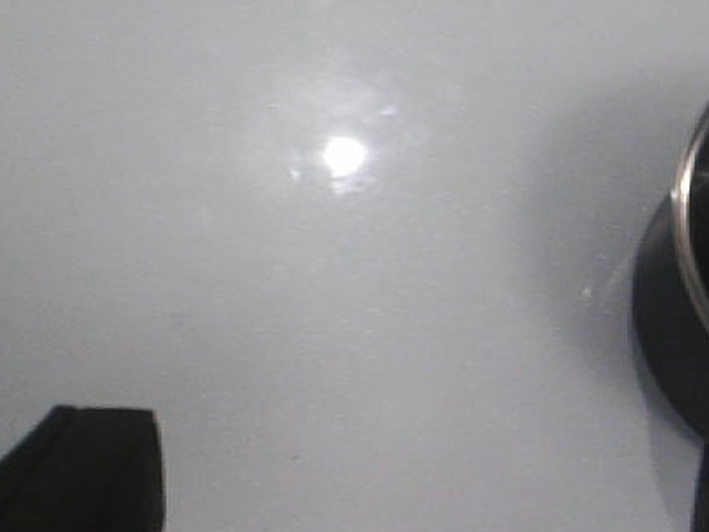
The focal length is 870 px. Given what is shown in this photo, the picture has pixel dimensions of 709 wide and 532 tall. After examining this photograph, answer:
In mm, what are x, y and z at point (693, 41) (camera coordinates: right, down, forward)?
(173, -114, 432)

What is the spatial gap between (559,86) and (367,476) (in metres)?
0.211

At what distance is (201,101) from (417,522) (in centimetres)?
22.3

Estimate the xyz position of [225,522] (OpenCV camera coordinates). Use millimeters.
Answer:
(-52, 104, 360)

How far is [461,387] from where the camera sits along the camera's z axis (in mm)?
372

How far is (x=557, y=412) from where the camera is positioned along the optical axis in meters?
0.367

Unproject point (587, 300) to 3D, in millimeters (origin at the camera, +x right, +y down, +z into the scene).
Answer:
(105, 16, 384)

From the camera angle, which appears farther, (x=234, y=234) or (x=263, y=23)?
(x=263, y=23)

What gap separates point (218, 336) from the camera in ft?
1.274

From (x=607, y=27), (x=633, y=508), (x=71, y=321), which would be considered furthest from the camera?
(x=607, y=27)

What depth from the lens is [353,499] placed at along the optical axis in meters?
0.360

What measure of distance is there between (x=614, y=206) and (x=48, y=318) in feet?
0.851

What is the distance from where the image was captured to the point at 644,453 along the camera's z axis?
0.358 m

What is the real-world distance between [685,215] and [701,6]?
0.194m

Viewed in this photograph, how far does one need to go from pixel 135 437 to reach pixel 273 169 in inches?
12.63

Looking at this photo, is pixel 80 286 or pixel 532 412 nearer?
pixel 532 412

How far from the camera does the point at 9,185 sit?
0.418 meters

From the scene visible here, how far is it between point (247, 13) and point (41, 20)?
0.328 feet

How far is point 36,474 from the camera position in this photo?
0.318 feet

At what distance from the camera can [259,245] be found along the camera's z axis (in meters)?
0.403

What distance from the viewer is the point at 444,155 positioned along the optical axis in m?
0.416

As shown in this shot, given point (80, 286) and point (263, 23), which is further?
point (263, 23)

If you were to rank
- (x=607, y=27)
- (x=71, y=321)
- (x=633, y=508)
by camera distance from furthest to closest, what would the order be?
(x=607, y=27), (x=71, y=321), (x=633, y=508)
